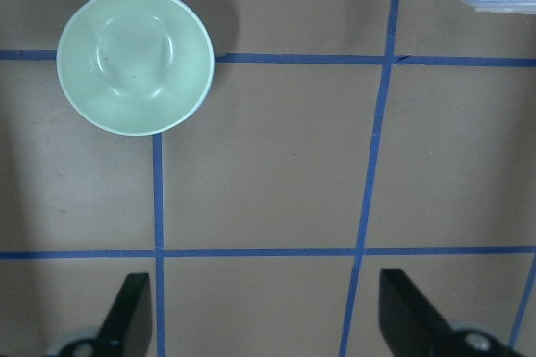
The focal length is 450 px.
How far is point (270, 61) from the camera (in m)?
0.475
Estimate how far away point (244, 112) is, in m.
0.492
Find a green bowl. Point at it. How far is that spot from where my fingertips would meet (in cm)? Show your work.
Where the fingertips would meet: at (262, 287), depth: about 16.0 cm
Green bowl: at (135, 49), depth: about 44.9 cm
Forward = object depth - fingertip depth = 44.9 - 16.0 = 28.9 cm
Right of the fingertips: about -10.7 cm
Down from the fingertips: about -13.4 cm
Straight-line distance = sqrt(forward^2 + right^2 + down^2) = sqrt(28.9^2 + (-10.7)^2 + (-13.4)^2) = 33.6 cm
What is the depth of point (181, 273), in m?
0.550
